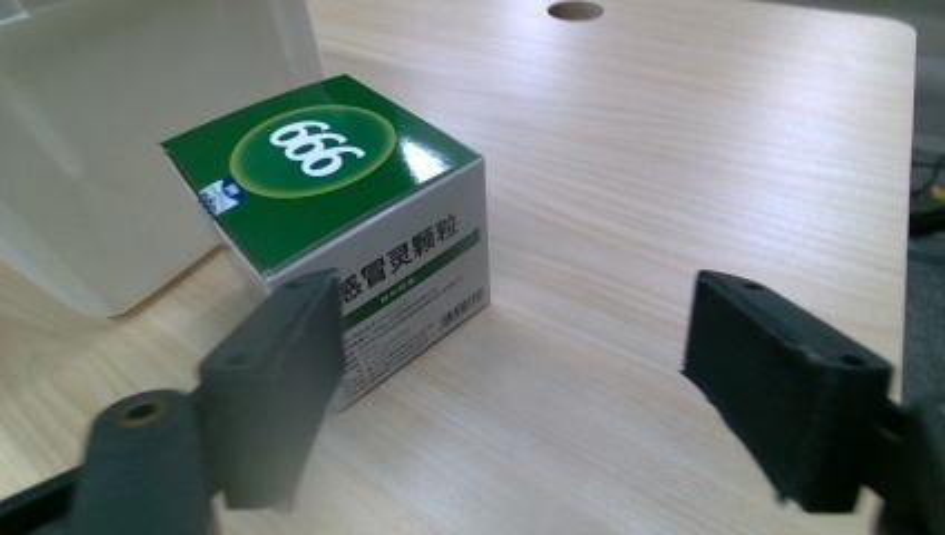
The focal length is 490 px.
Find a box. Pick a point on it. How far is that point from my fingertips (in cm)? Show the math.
Where the fingertips would meet: at (510, 295), depth ≈ 11.2 cm
Box: at (335, 186), depth ≈ 14.3 cm
Ahead = object depth - fingertip depth = 14.3 - 11.2 = 3.1 cm
Right of the fingertips ≈ -4.9 cm
Down from the fingertips ≈ -3.0 cm
Distance = √(ahead² + right² + down²) = √(3.1² + (-4.9)² + (-3.0)²) = 6.5 cm
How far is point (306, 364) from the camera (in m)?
0.078
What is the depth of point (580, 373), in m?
0.178
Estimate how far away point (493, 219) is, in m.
0.238
